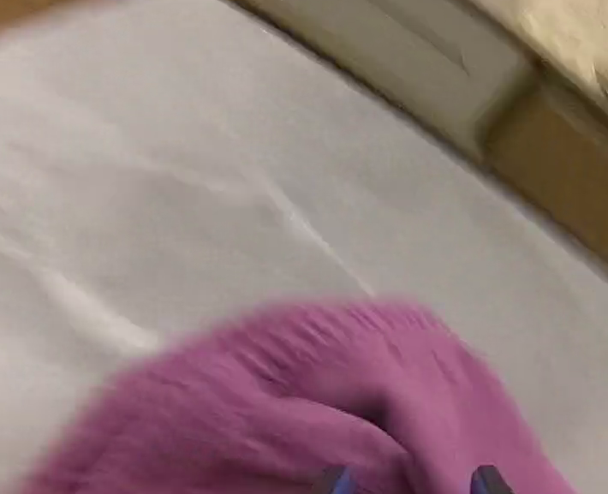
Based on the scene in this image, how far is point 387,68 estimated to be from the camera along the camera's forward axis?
135.4 centimetres

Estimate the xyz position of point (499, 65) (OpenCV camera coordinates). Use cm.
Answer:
(39.1, -38.6, 126.3)

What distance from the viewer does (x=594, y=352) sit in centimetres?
41.7

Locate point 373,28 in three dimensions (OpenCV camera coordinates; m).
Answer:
(0.135, -0.468, 1.321)

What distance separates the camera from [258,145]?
388 millimetres

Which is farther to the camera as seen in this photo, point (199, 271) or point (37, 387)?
point (199, 271)

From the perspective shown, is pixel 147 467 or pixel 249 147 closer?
pixel 147 467

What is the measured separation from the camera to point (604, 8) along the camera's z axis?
4.050 feet

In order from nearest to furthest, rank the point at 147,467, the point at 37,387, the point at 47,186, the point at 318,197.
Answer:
the point at 147,467
the point at 37,387
the point at 47,186
the point at 318,197

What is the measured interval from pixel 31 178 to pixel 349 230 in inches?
7.10

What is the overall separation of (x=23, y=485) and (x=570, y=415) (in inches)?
12.01

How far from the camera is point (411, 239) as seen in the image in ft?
1.305

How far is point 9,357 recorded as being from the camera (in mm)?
221

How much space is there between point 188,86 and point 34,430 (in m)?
0.251

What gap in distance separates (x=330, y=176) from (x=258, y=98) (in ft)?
0.256

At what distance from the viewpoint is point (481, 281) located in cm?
40.4

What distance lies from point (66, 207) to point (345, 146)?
21.1 cm

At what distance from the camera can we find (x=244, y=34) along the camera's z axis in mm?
484

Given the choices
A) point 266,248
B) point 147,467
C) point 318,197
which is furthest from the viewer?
point 318,197

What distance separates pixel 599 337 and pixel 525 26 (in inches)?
38.83

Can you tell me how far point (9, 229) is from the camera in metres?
0.260

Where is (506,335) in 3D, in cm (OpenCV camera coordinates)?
(12.3, 5.3, 37.8)

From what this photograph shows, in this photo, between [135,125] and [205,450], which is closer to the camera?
[205,450]
